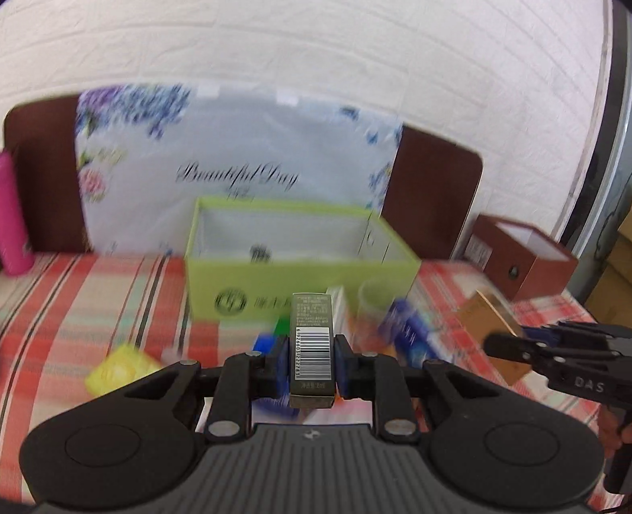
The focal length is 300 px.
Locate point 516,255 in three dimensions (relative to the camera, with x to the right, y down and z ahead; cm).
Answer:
(39.2, -0.7, 49.0)

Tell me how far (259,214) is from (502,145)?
0.52 metres

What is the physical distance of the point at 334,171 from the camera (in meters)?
0.44

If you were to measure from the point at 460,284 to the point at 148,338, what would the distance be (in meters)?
0.51

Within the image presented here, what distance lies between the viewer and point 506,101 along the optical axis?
0.46 meters

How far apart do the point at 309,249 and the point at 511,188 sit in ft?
1.69

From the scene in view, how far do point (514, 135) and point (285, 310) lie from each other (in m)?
0.60

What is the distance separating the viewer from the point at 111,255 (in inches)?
15.39

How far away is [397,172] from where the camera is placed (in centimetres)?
46.9

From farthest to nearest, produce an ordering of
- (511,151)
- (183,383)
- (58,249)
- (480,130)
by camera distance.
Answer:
1. (511,151)
2. (480,130)
3. (58,249)
4. (183,383)

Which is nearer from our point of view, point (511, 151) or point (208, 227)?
point (208, 227)

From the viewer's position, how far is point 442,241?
0.58m

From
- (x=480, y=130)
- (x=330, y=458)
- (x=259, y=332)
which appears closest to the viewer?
(x=330, y=458)

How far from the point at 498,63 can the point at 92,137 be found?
707 mm

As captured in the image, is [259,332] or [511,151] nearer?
[259,332]

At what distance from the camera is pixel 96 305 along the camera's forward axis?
299 millimetres

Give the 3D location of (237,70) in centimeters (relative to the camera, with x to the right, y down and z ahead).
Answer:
(-10.6, -25.6, 34.2)

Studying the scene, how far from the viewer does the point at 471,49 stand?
1.279 ft

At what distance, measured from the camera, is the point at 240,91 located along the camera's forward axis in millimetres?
344

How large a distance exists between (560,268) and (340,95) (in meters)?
0.58

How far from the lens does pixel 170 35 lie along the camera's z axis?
0.930 ft

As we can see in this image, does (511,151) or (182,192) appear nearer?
(182,192)

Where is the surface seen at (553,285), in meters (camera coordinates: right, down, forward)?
(0.562, 0.060, 0.538)
